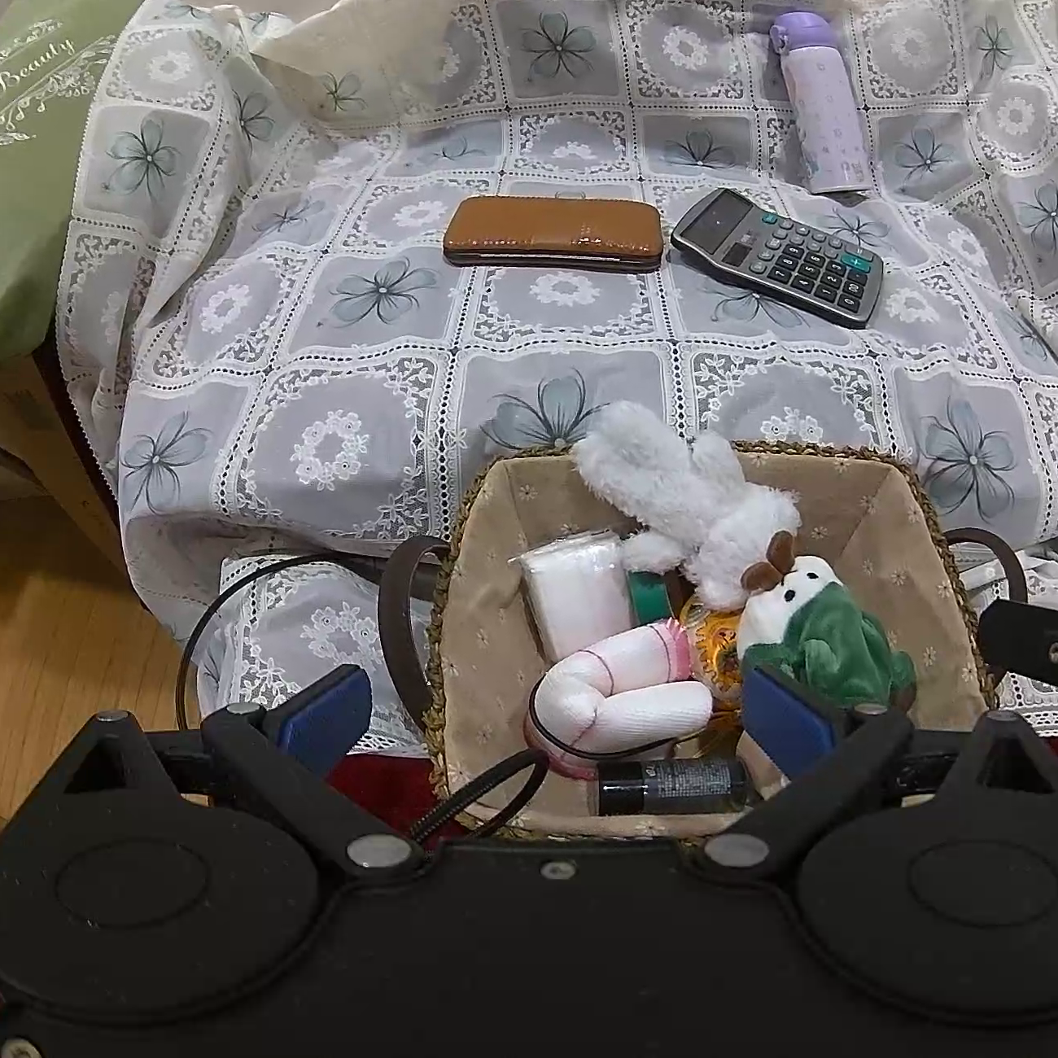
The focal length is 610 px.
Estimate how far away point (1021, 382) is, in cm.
30.7
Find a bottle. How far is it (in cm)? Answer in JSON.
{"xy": [815, 72], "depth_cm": 39.4}
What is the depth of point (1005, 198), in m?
0.357
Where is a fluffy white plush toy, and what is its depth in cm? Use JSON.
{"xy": [710, 523], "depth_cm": 26.9}
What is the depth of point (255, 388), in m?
0.327
